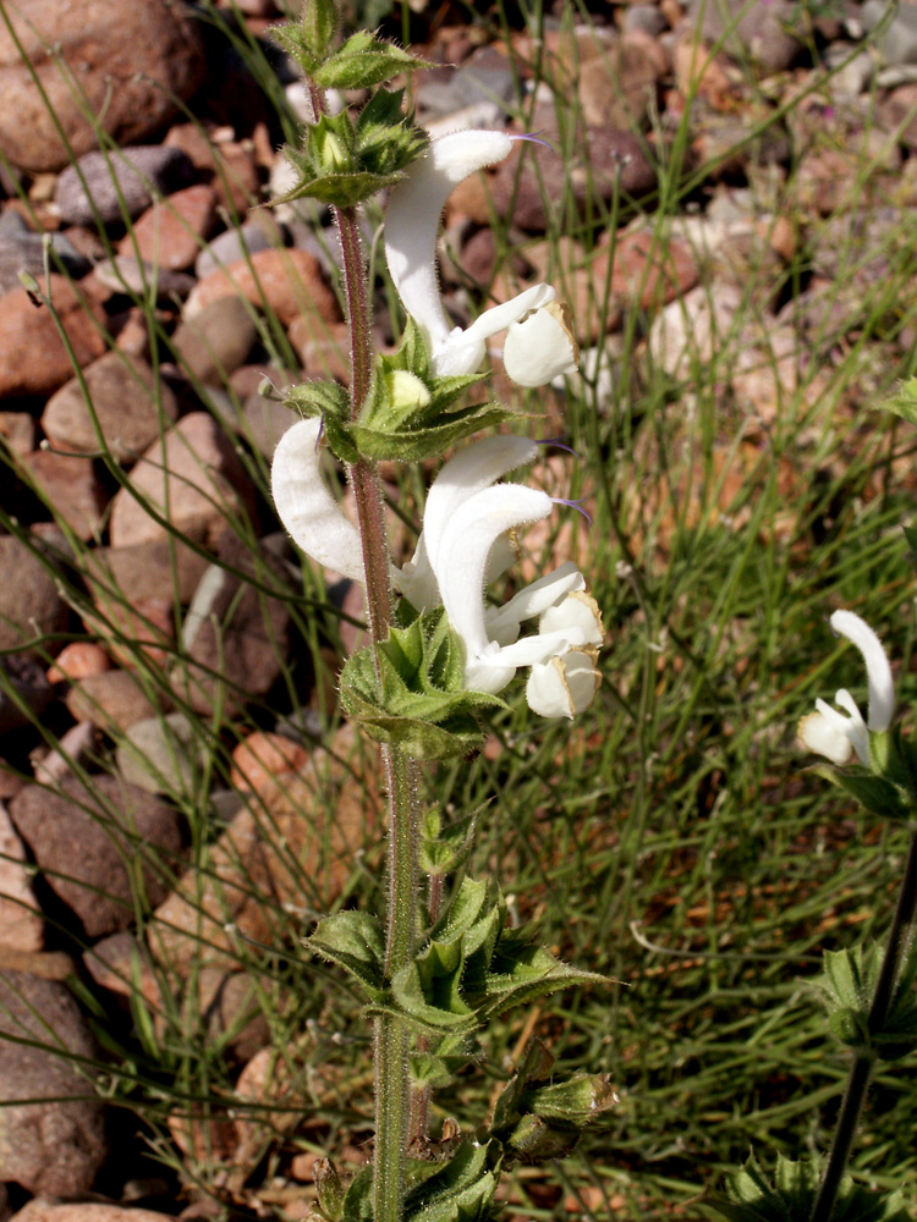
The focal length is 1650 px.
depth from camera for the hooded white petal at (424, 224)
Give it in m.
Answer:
0.270 metres
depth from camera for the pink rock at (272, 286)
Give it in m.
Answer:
0.614 metres
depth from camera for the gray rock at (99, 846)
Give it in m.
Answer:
0.456 metres
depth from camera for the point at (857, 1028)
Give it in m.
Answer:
0.313 metres
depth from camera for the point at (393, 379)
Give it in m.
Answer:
0.259 metres
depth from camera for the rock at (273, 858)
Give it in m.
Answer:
0.466 metres
